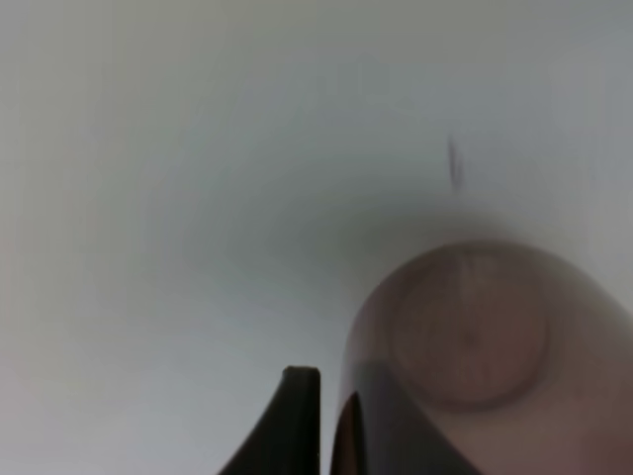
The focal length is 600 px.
Depth-wise, which is further back, the point at x=366, y=112 or the point at x=338, y=392?
Looks like the point at x=338, y=392.
How far into the scene is the cup at x=475, y=337, counting from the camera? No need to be exact.
It's roughly 159 millimeters from the lens.
I want to know how far the point at x=439, y=271 is from the camera. No need to be exact.
About 156 millimeters from the camera.
What distance is there between the cup at x=475, y=337 and the point at x=569, y=263? No need to be exact.
Straight line: 30 millimeters.
how far away is the point at x=569, y=263 from the camera in this shot
No need to be exact.
About 155 millimeters.
From the camera, how far is the point at x=226, y=287? No need to be exact.
The camera is 157 millimeters from the point at x=226, y=287.
What is the depth value of the point at x=180, y=138? No need to be exact.
The depth is 145 millimeters.
Could you check if the point at x=15, y=312 is closer to the camera than 68 millimeters?
no
